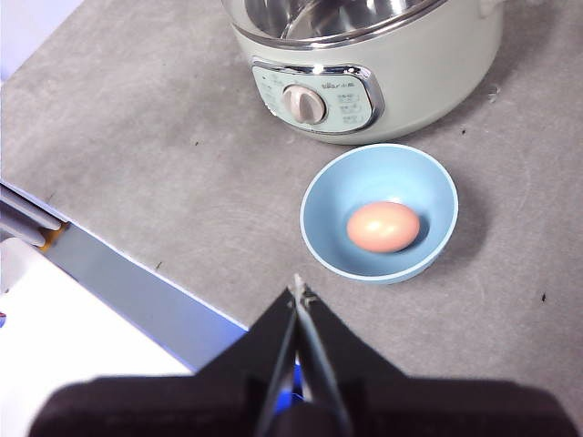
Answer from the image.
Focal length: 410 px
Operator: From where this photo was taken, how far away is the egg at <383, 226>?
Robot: 32.7 centimeters
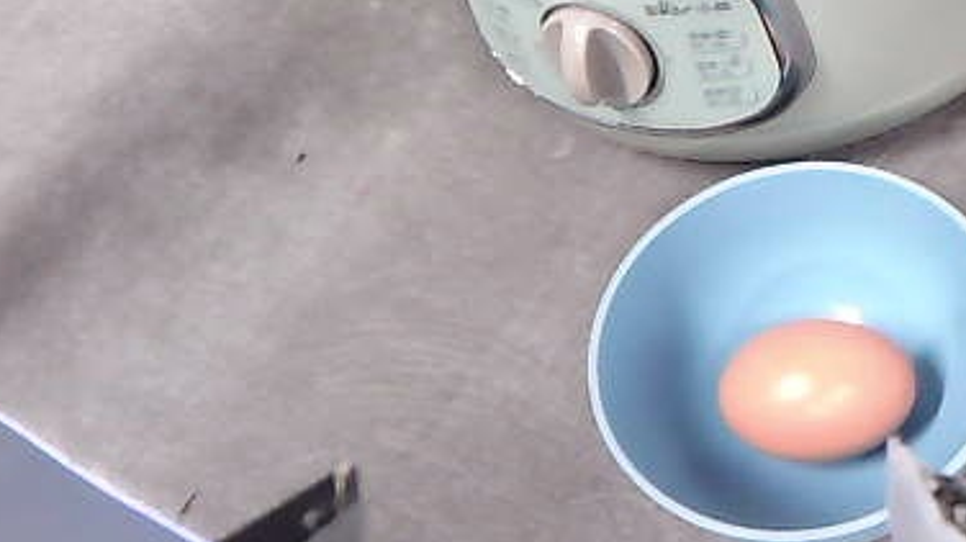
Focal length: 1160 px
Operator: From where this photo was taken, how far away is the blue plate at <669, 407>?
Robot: 35.9 centimeters
